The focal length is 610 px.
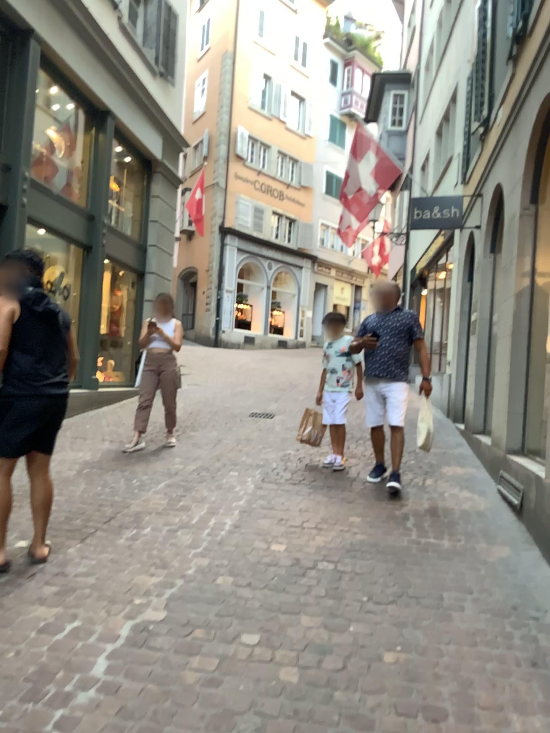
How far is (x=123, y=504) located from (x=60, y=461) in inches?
46.7

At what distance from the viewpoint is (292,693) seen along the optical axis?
2.12 m

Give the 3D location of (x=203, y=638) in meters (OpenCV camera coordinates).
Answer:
(-0.29, 1.13, 2.46)

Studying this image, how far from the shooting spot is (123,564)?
10.3 ft

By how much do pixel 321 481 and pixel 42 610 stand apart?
259 centimetres

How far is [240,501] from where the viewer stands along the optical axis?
4234mm

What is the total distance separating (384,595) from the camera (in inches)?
114

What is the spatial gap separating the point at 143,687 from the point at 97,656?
0.28 metres

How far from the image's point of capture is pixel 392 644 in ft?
8.09

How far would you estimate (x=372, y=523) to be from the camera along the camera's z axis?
3.90 m

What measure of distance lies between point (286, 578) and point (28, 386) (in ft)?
5.34

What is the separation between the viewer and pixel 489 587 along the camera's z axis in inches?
120

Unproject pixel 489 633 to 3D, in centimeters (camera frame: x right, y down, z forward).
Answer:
(92, 117, 260)

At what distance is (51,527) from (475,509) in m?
2.81

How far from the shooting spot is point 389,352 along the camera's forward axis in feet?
16.1

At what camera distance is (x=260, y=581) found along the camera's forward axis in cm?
302

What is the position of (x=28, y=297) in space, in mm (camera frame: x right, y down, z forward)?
(-1265, -313, 3131)
